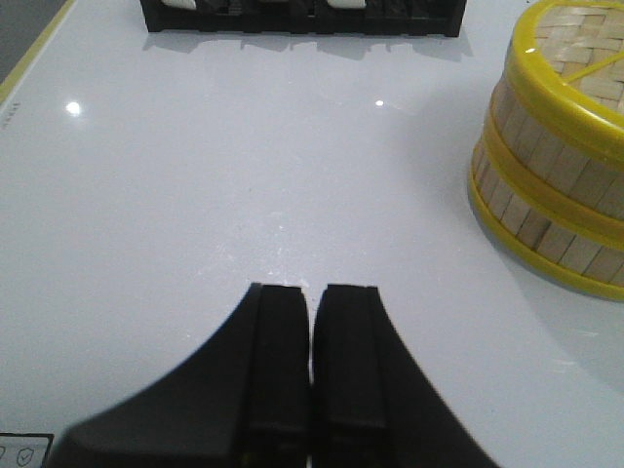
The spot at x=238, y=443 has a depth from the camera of 2.6 in.
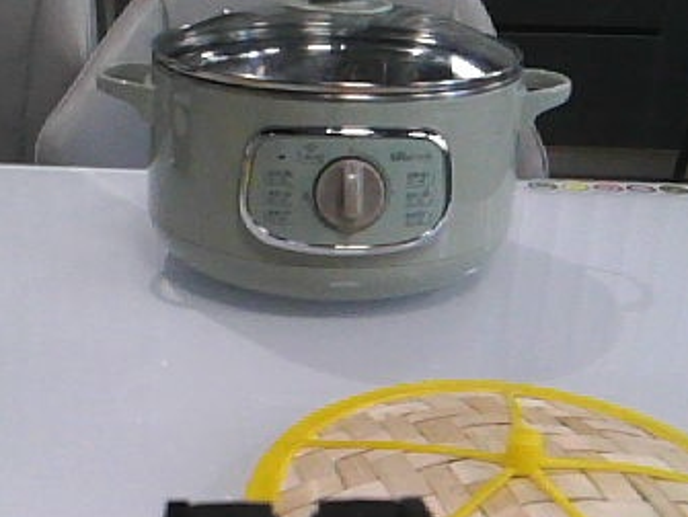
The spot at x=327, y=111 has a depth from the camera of 22.1 in.
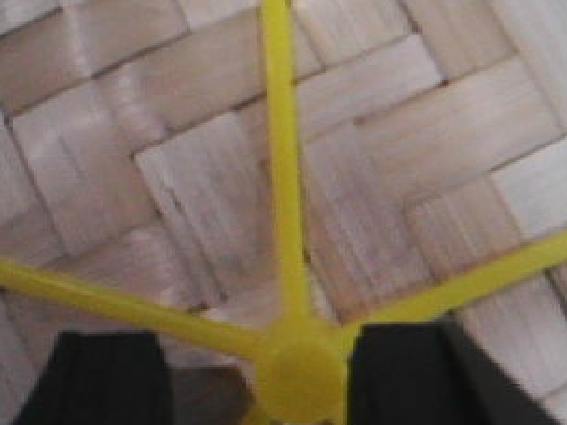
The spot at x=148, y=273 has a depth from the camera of 5.6 in.
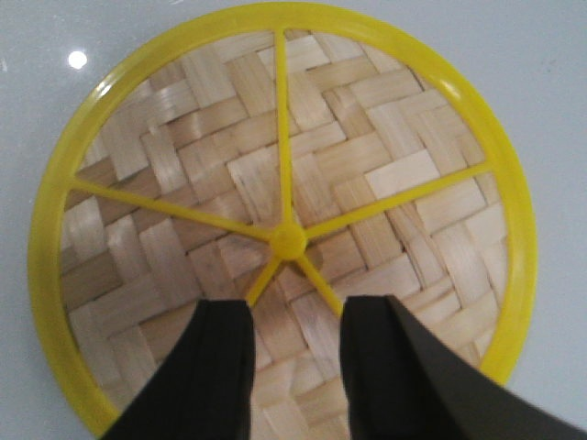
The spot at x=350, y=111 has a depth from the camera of 7.6 in.
